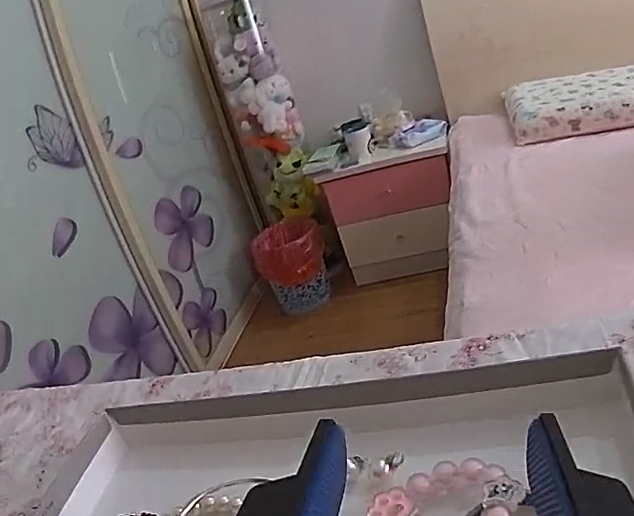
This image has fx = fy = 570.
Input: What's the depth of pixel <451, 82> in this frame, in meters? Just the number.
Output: 1.958
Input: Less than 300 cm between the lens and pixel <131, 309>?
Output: Yes
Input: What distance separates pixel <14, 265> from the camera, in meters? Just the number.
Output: 1.217
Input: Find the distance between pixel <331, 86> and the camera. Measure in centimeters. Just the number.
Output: 216.7
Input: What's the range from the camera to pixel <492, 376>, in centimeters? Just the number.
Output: 27.2
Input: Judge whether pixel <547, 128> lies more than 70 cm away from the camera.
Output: Yes
